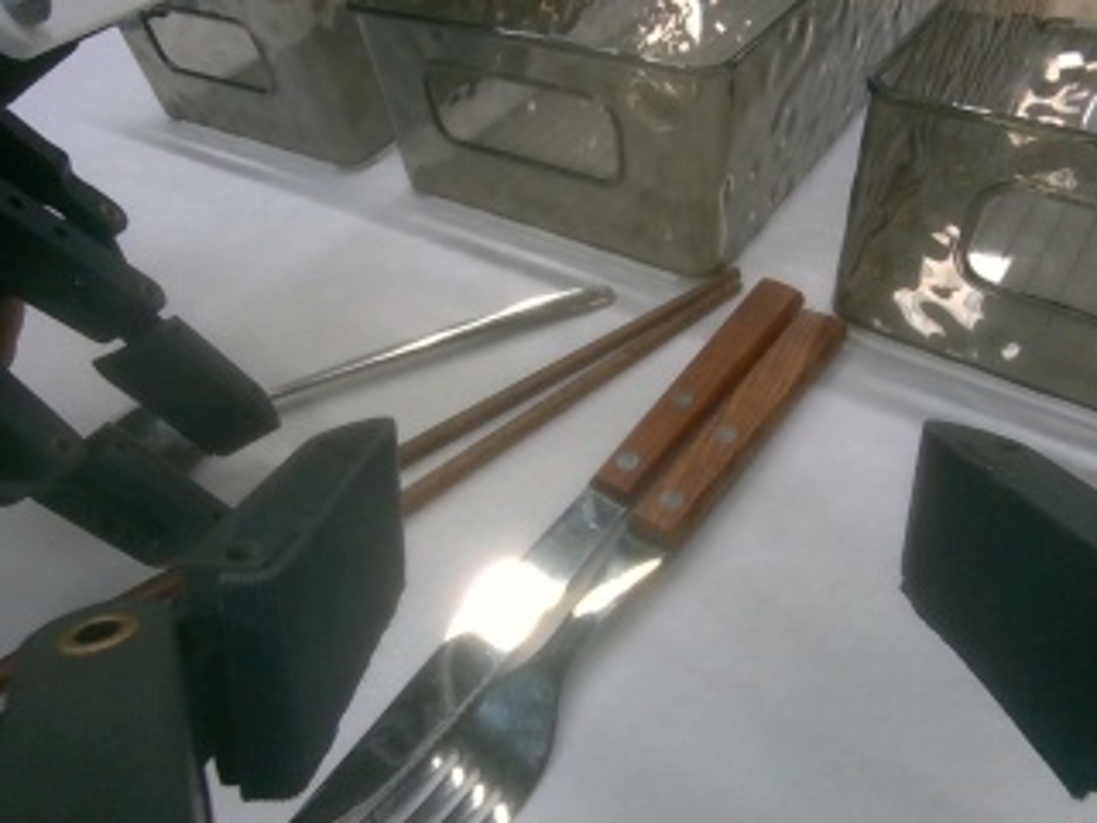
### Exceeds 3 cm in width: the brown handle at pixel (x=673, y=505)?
No.

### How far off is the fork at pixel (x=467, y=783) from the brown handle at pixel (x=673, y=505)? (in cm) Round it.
Around 8 cm.

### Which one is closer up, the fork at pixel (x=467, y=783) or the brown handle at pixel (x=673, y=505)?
The fork.

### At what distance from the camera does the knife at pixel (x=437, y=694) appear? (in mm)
Around 172 mm.

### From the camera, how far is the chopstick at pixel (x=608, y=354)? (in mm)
Around 243 mm.

